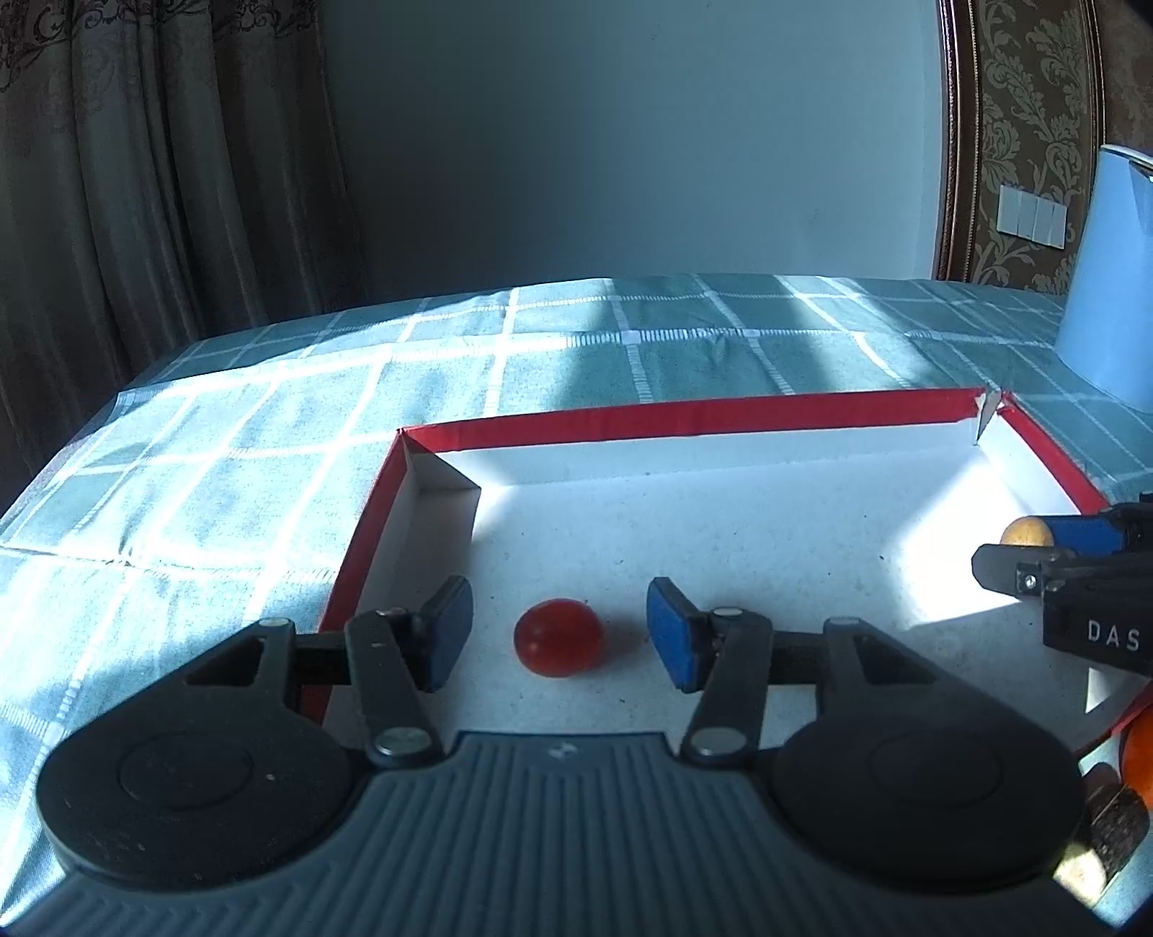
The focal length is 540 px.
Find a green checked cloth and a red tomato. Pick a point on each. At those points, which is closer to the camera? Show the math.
Green checked cloth: at (217, 491), depth ≈ 26.3 cm
Red tomato: at (558, 638), depth ≈ 15.4 cm
Depths: 15.4 < 26.3
Answer: red tomato
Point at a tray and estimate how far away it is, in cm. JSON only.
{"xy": [721, 415], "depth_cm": 23.6}
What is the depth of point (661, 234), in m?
0.98
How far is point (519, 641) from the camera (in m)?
0.16
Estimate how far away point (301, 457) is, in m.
0.28
